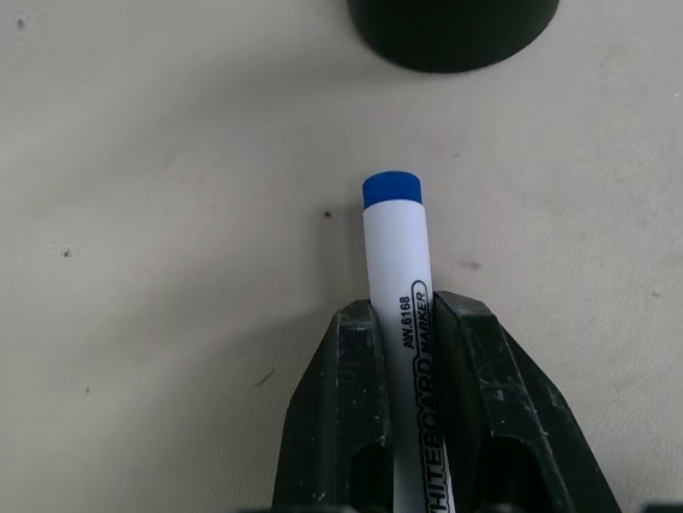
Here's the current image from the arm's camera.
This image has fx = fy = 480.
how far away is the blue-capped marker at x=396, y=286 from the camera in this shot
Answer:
Around 9.4 centimetres.
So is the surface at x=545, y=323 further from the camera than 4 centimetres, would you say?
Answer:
Yes.
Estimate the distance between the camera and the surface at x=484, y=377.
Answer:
Around 6.7 centimetres.
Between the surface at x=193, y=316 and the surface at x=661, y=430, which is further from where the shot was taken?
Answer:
The surface at x=193, y=316.
